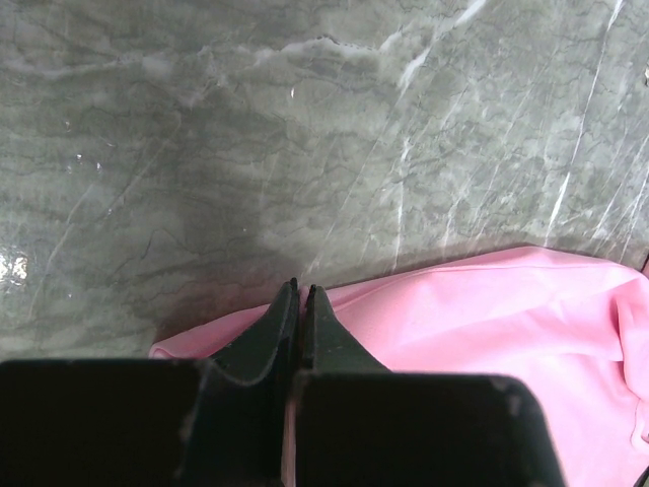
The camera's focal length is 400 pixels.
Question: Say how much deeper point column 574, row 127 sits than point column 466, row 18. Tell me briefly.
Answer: Close to 5.9 cm.

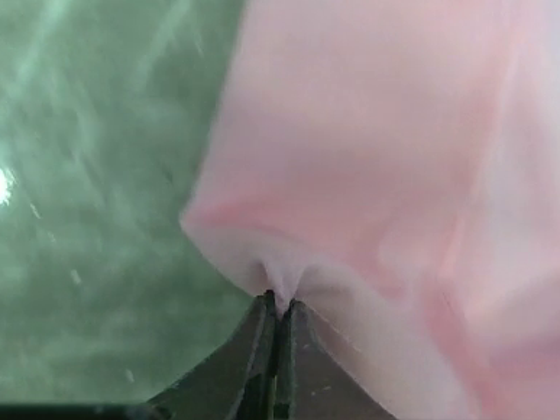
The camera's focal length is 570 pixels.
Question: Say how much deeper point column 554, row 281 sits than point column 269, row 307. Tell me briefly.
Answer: Close to 10.3 cm.

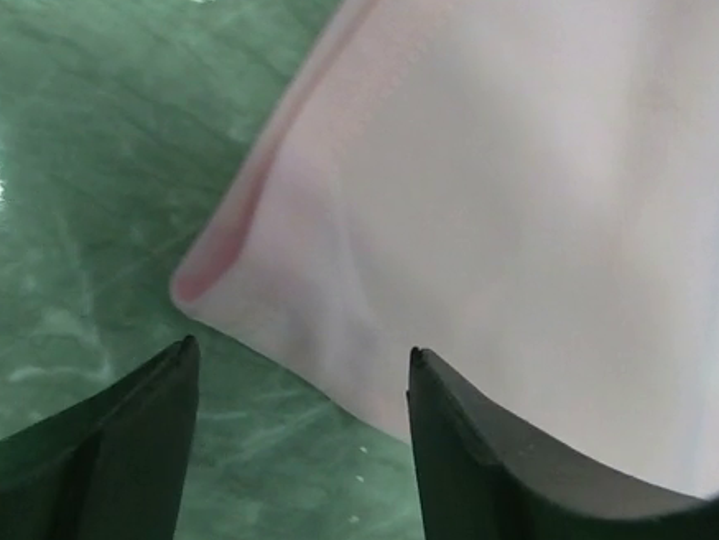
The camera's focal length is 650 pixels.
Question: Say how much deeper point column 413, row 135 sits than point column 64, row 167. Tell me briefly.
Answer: Close to 2.7 cm.

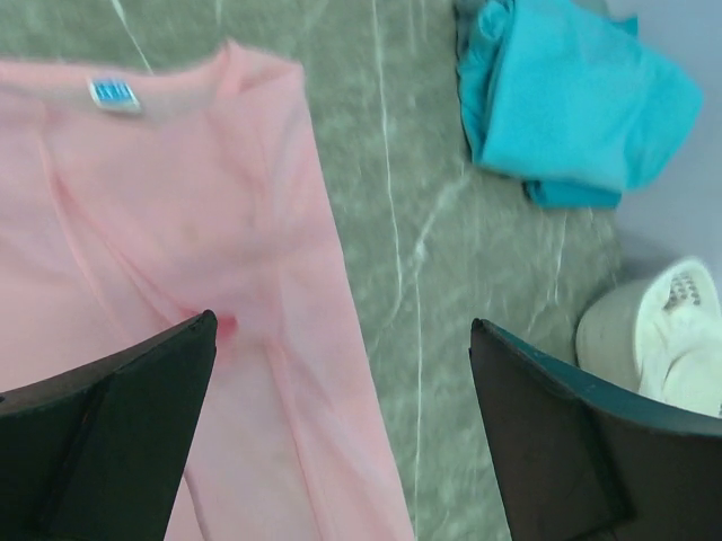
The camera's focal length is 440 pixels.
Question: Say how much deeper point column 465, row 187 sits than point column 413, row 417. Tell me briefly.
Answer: Close to 6.1 cm.

